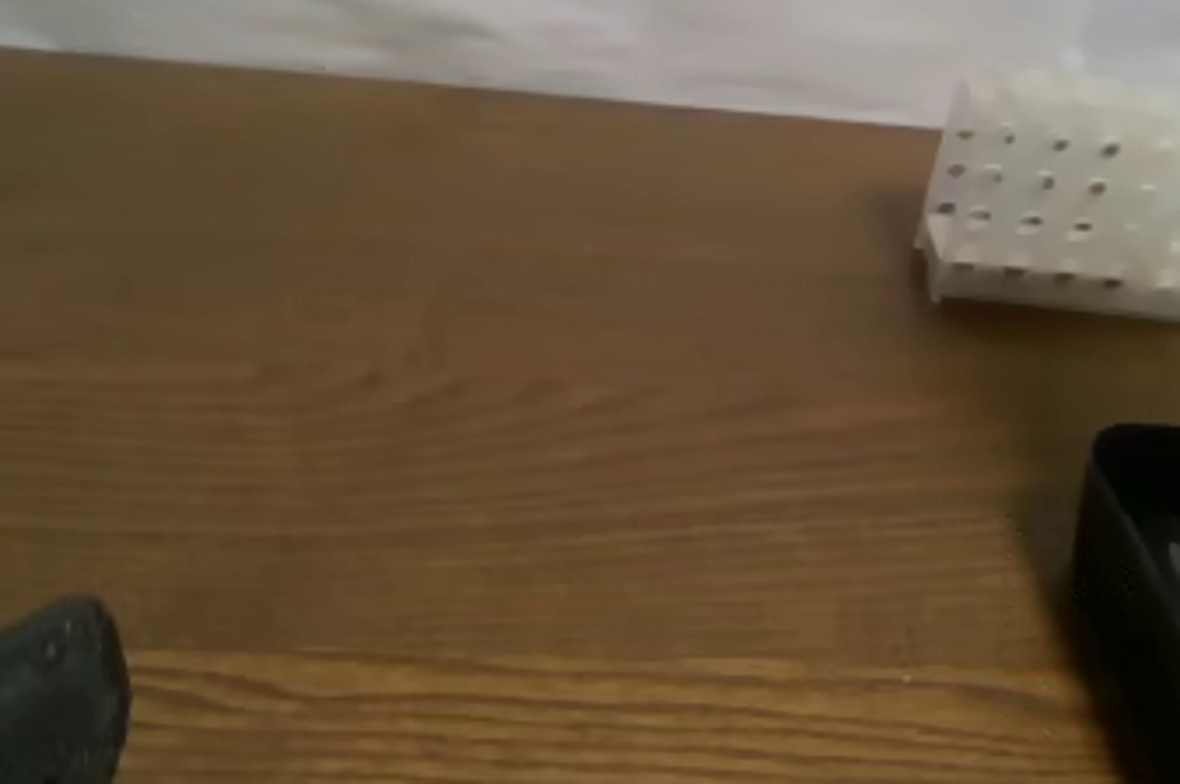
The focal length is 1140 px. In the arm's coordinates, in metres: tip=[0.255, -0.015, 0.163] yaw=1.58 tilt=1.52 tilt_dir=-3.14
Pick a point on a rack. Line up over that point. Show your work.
Rack: at (1115, 201)
Going straight down, the gripper lands: below the image
Error right in the image ~ 0.191 m
Error up in the image ~ 0.363 m
Image right, in the arm's axes = (cos(yaw), sin(yaw)) = (cos(1.58), sin(1.58)) = (-0.009, 1.000)
Image up, in the arm's axes = (-sin(yaw), cos(yaw)) = (-1.000, -0.009)
Move = error right * image right + error up * image up = 0.191 * (-0.009, 1.000) + 0.363 * (-1.000, -0.009) = (-0.365, 0.188) m
Goal = tip + move = (0.255, -0.015) + (-0.365, 0.188) = (-0.110, 0.173) m
Length of the move = sqrt((-0.365)**2 + 0.188**2) = 0.411 m
Lined up already (within 0.02 m)? 0.411 >= 0.02, so no
